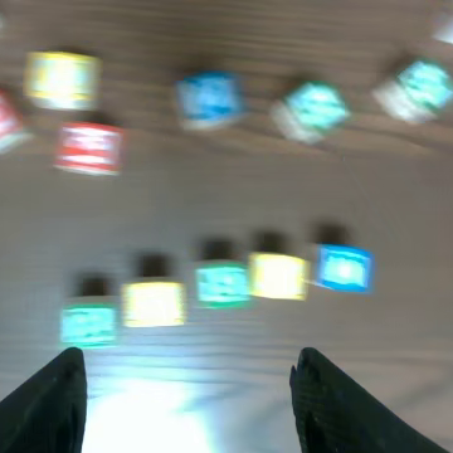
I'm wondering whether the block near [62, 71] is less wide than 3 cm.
nope
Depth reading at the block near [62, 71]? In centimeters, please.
26.8 cm
